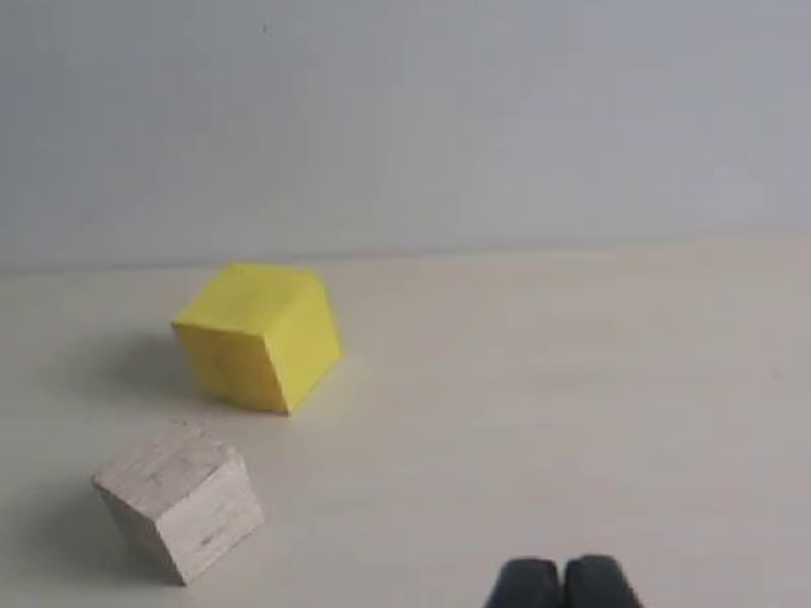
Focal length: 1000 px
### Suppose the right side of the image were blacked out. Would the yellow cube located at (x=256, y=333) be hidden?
no

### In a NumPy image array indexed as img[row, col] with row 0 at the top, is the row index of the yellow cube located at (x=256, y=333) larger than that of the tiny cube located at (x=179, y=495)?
no

